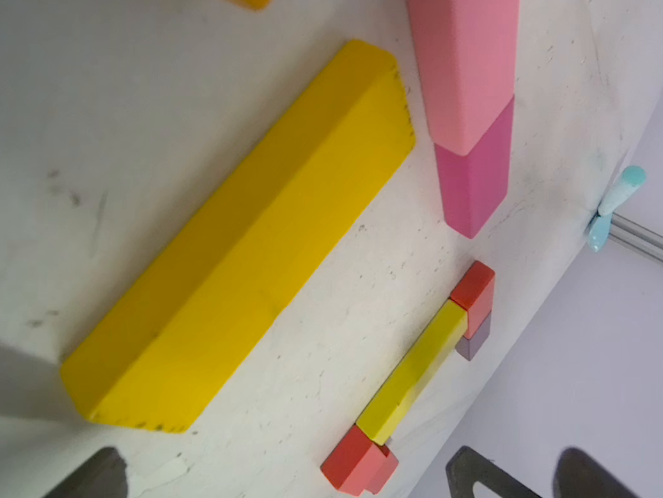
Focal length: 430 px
hand lined up w/ the long yellow block seen at (245,242) to within 30 mm? (yes/no)
No
How far forward, along the gripper's axis, is the long yellow block seen at (245,242) from the tips of the jaws (mm)?
12
